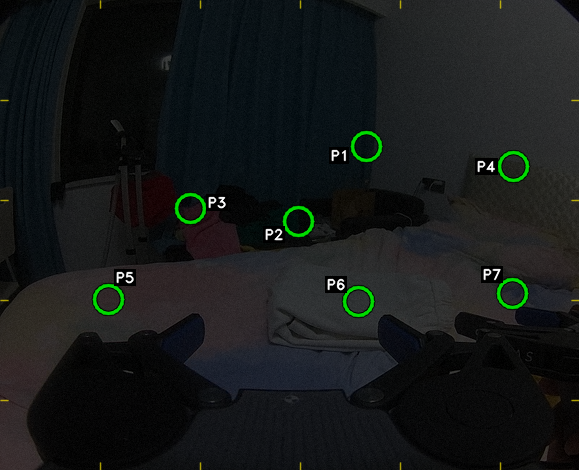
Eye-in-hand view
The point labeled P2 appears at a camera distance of 1.5 m.
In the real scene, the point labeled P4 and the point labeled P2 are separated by 1.3 m, point to point.
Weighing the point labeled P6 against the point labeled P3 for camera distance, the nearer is the point labeled P6.
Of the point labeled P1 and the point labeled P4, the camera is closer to the point labeled P4.
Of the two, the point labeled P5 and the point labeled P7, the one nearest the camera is the point labeled P5.
